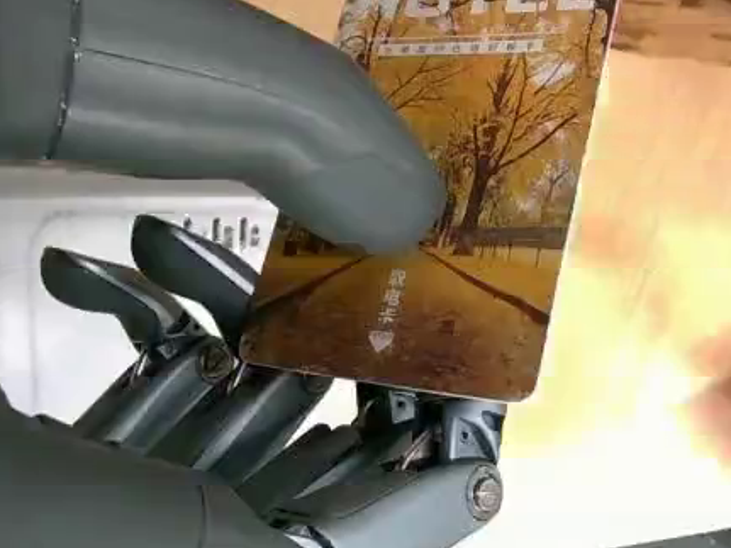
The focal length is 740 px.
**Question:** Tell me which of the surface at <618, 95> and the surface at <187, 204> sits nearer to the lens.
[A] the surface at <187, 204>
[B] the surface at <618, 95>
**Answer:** A

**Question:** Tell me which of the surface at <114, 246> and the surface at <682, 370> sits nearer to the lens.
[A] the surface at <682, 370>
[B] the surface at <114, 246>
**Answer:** B

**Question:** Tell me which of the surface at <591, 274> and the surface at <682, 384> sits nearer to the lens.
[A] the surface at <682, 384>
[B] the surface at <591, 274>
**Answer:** B

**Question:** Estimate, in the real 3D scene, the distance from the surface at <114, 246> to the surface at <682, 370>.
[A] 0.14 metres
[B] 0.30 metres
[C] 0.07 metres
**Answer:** B

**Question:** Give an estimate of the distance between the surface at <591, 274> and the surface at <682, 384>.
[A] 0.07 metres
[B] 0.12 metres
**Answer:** B

